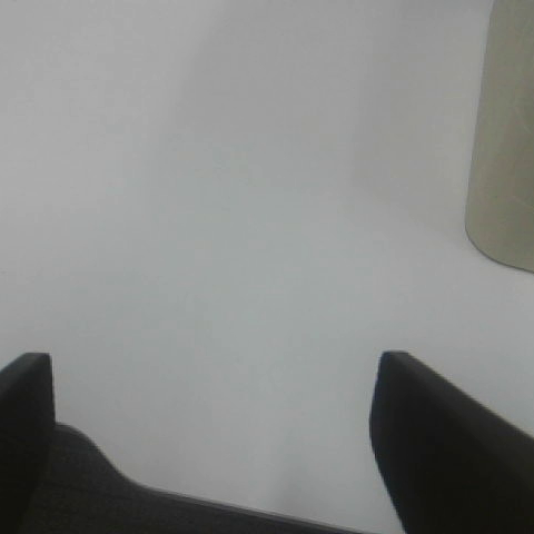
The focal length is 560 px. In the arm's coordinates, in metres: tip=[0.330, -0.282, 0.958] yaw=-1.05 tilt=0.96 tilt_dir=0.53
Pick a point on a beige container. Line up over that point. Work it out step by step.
Beige container: at (524, 134)
Going straight down, the gripper lands: below the picture
Gap right in the picture ≈ 0.178 m
Gap up in the picture ≈ 0.188 m
Picture right, in the arm's axes = (cos(yaw), sin(yaw)) = (cos(-1.05), sin(-1.05)) = (0.498, -0.867)
Picture up, in the arm's axes = (-sin(yaw), cos(yaw)) = (0.867, 0.498)
Move = gap right × picture right + gap up × picture up = 0.178 × (0.498, -0.867) + 0.188 × (0.867, 0.498) = (0.252, -0.061) m
New position = tip + move = (0.330, -0.282) + (0.252, -0.061) = (0.582, -0.343) m
Distance to move = √(0.252² + (-0.061)²) = 0.259 m
Lined up before moving (within 0.02 m)? 0.259 ≥ 0.02, so no
